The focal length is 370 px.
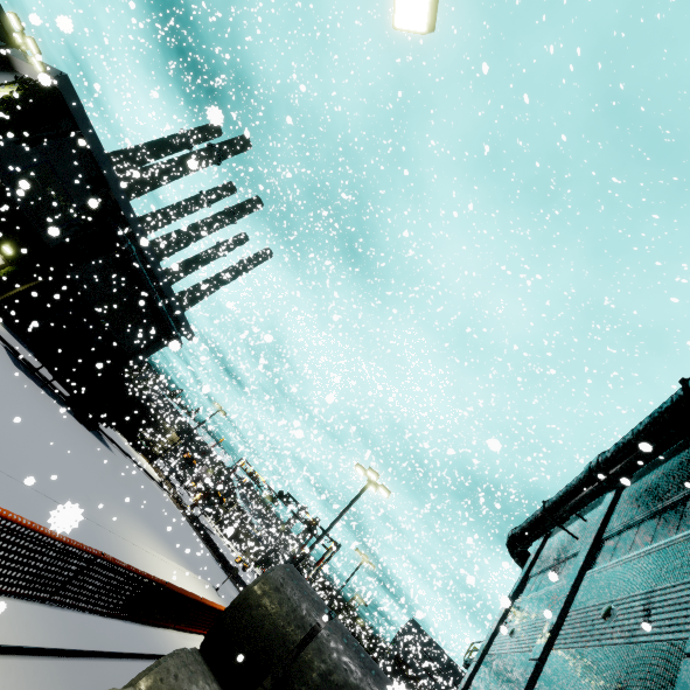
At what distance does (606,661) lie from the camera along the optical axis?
9.02 meters

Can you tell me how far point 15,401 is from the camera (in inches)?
641

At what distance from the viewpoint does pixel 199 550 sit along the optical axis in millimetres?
31951

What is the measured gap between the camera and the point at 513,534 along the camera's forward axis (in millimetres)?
21045

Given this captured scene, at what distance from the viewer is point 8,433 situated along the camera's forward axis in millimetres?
12811

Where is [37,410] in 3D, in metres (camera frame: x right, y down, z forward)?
(-14.83, 3.16, 18.44)

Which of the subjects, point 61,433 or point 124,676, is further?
point 61,433

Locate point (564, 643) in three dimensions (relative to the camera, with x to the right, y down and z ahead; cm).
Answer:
(683, 929, 1157)

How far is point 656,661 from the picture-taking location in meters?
7.48

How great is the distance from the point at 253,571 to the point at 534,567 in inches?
2792

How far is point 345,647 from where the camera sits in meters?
6.11

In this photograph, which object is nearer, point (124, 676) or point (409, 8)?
point (409, 8)

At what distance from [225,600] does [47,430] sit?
1536 centimetres

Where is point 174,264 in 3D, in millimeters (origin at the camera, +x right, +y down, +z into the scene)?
(-3456, -1640, 7656)

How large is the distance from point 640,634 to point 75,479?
760 inches

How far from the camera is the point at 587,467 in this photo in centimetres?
1412

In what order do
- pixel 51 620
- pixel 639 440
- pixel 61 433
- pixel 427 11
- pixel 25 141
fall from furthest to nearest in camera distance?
1. pixel 25 141
2. pixel 61 433
3. pixel 639 440
4. pixel 51 620
5. pixel 427 11

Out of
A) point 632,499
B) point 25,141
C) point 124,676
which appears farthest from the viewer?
point 25,141

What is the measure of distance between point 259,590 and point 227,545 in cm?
6820

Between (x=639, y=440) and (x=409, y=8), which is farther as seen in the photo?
(x=639, y=440)

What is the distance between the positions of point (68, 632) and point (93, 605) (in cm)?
123

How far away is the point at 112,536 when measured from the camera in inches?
533

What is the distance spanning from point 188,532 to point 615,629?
33608mm
